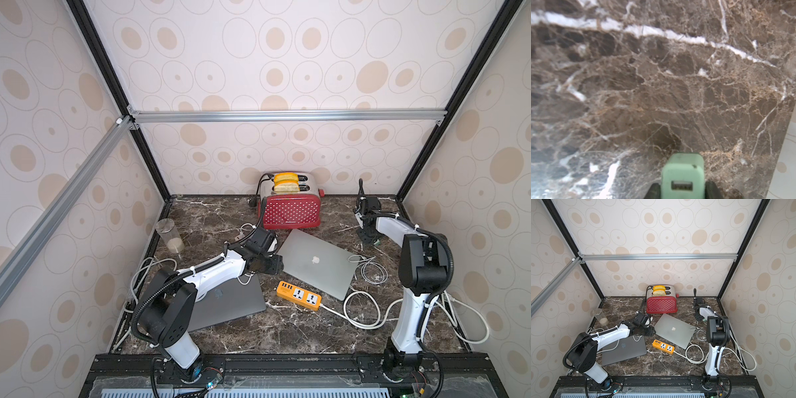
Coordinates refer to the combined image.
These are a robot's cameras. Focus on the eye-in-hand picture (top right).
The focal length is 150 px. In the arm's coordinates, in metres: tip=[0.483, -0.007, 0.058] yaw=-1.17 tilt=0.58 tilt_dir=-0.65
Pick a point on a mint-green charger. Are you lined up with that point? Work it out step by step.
Mint-green charger: pixel (682, 169)
Where the gripper would land: (683, 190)
Error right in the picture ≈ -0.005 m
Error up in the picture ≈ 0.017 m
Picture right, in the arm's axes = (cos(yaw), sin(yaw)) = (cos(-1.17), sin(-1.17)) = (0.390, -0.921)
Picture up, in the arm's axes = (-sin(yaw), cos(yaw)) = (0.921, 0.390)
Move = error right * picture right + error up * picture up = -0.005 * (0.390, -0.921) + 0.017 * (0.921, 0.390) = (0.014, 0.011) m
New position = tip + move = (0.483, -0.007) + (0.014, 0.011) = (0.497, 0.004) m
Distance to move = sqrt(0.014^2 + 0.011^2) = 0.018 m
Lined up (within 0.02 m)? 0.018 < 0.02, so yes
